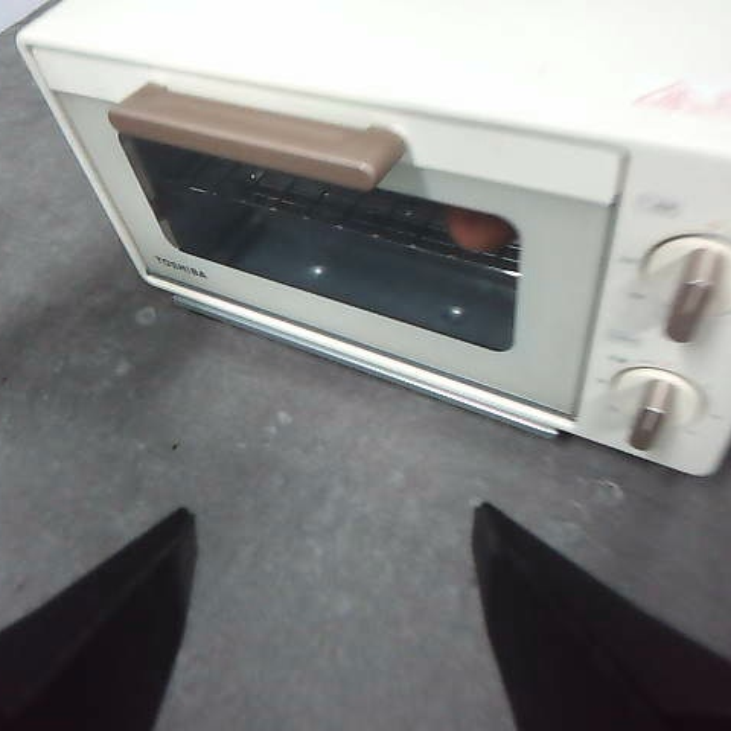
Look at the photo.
how far ahead along the gripper direction is the oven at (440, 198) Answer: 18.0 centimeters.
how far ahead along the gripper direction is the egg at (482, 230) Answer: 22.1 centimeters.
I need to line up with the egg at (482, 230). How far sideways? Answer: Right 7.1 centimeters.
How far do I need to slide sideways to line up with the oven at (440, 198)? Answer: Right 4.4 centimeters.
Determine, in the wrist camera frame, whether the TCP must shift up or down to point straight at the oven at (440, 198). Answer: Up.
